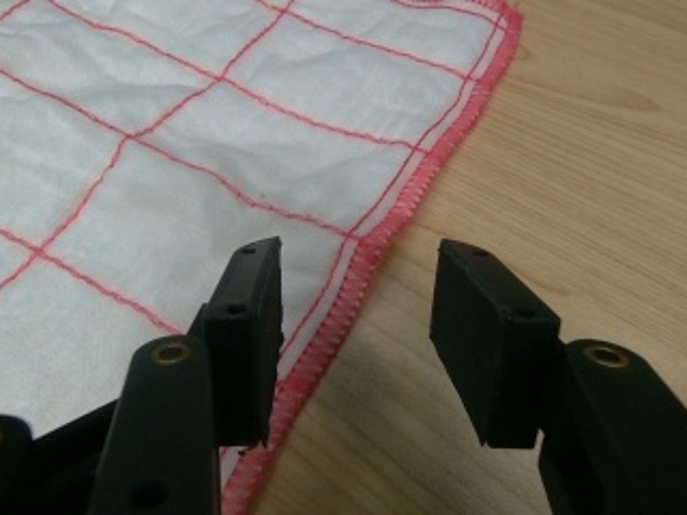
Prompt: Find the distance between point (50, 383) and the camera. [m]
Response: 0.117 m

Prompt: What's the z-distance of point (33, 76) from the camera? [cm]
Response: 16.7 cm

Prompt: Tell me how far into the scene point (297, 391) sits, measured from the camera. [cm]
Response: 12.2 cm

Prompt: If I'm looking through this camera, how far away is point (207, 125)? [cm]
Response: 16.2 cm

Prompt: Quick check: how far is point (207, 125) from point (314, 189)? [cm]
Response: 4.7 cm

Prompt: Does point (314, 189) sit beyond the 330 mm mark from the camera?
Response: No

